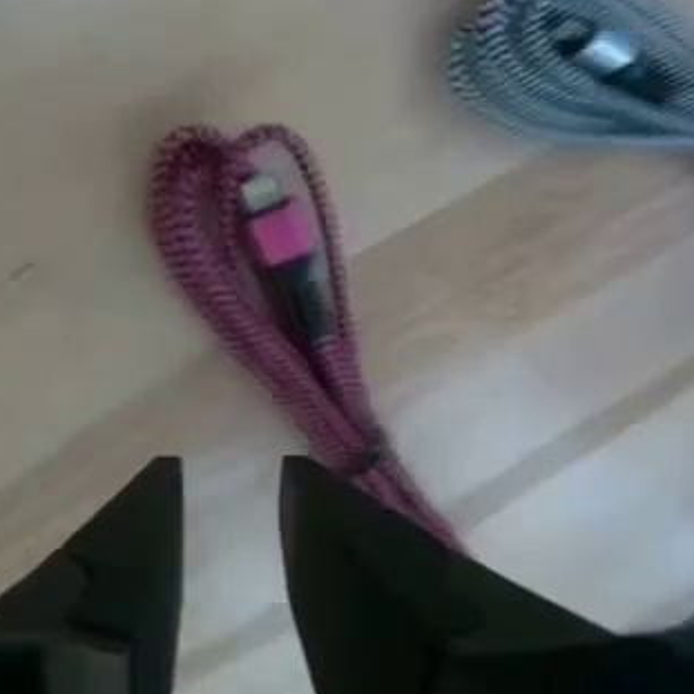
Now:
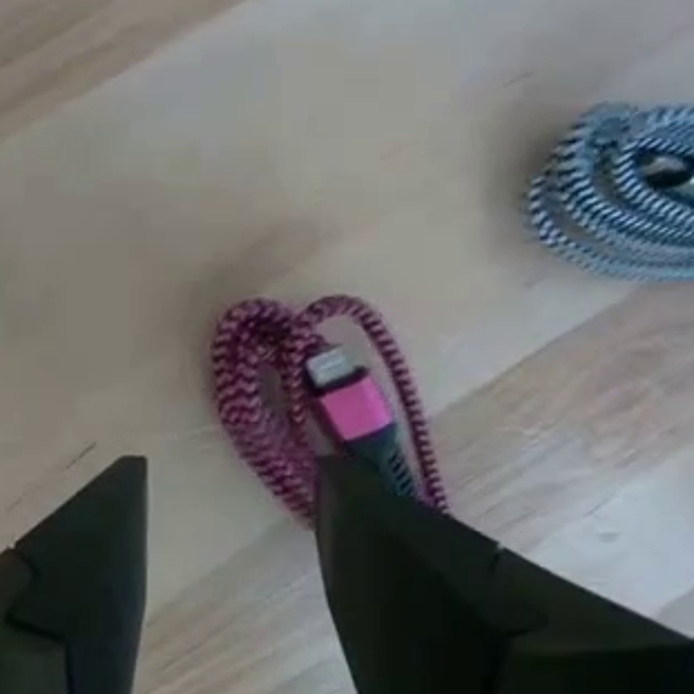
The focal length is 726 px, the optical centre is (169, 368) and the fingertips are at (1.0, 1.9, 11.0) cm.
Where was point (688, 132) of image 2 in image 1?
out of view
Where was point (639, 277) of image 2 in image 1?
[538, 139]
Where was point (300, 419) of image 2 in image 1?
[231, 243]
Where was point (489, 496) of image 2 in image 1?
[392, 340]
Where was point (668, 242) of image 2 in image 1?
[564, 107]
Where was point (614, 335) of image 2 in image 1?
[512, 198]
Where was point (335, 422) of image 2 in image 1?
[262, 247]
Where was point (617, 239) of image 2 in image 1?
[523, 99]
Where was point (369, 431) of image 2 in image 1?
[291, 257]
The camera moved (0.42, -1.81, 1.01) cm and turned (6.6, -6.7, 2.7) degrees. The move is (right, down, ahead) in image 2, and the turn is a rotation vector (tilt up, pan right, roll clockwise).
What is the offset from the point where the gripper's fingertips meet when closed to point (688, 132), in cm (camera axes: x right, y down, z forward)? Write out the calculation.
In image 1: out of view, so can't triangulate
Depth ≈ 12.1 cm
Right of the camera ≈ 8.8 cm
Down from the camera ≈ -4.0 cm
Offset = (right, down, depth) - fingertips = (8.8, -4.0, 12.1) - (1.0, 1.9, 11.0) = (7.8, -5.9, 1.1) cm
Between the fingers? no
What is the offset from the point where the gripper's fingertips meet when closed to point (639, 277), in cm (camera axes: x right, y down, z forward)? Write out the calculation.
In image 1: (538, 139)
Lens distortion: small
Corrected for the turn = (538, 139) rotated by (-6.6, 6.7, -2.7) degrees = (628, 196)
Disparity in y = 196 - 277 = -81 px
Pixels from centre = 196 - 368 = -172 px
Depth = (focal length · move down - pixels from centre · move ahead) / disparity = (726 · (-1.81) - (-172) · 1.01) / (-81) = (-1314.06 - (-173.72)) / (-81) = -1140.34 / (-81) = 14.1 cm
Right of the camera = (x - centre x) · depth / focal length = (639 - 169) · 14.1 / 726 = 9.1 cm
Down from the camera = (y - centre y) · depth / focal length = (277 - 368) · 14.1 / 726 = -1.8 cm
Offset = (right, down, depth) - fingertips = (9.1, -1.8, 14.1) - (1.0, 1.9, 11.0) = (8.1, -3.7, 3.1) cm
Between the fingers? no
